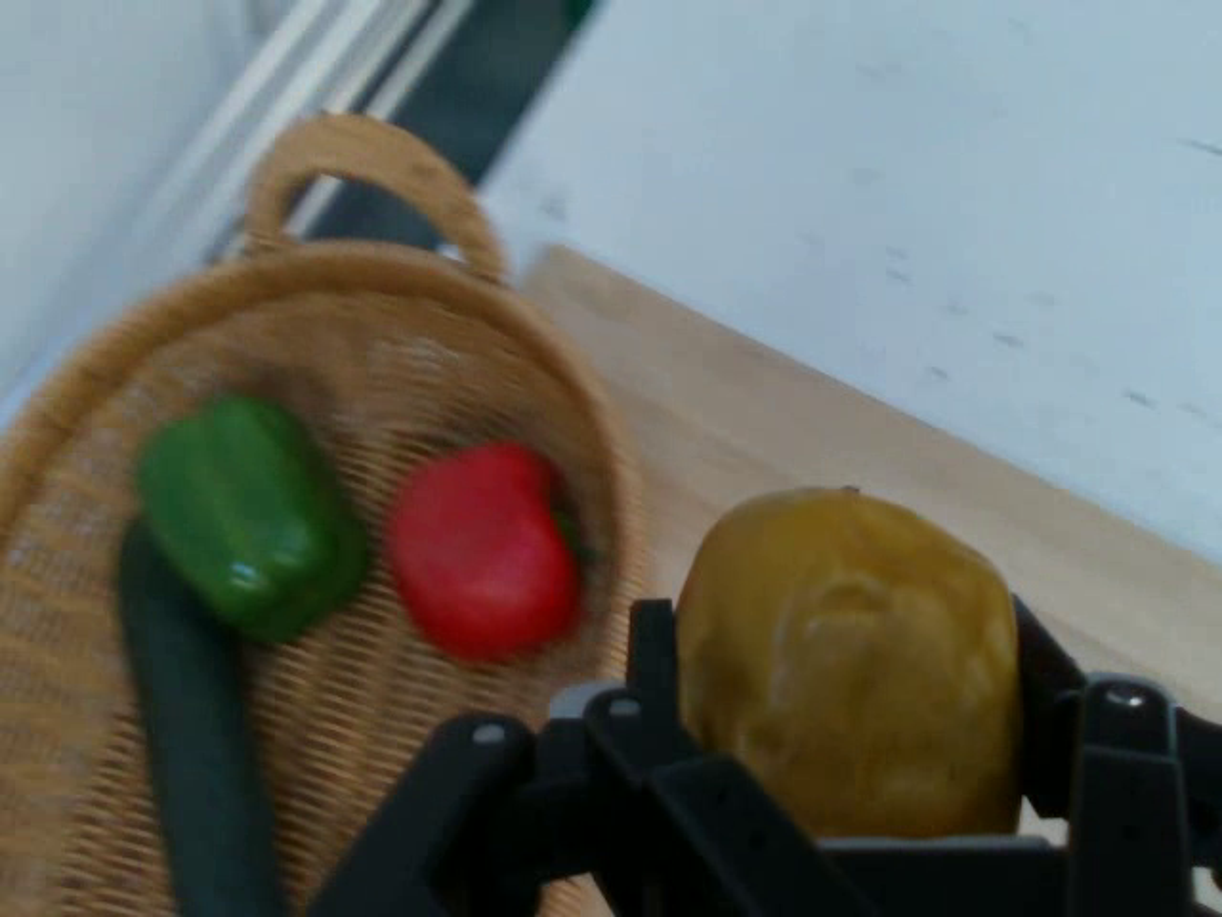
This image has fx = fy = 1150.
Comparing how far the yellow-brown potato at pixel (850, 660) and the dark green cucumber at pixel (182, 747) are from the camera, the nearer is the yellow-brown potato.
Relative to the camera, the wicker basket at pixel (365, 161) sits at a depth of 413 mm.
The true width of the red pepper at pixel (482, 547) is 61 mm.
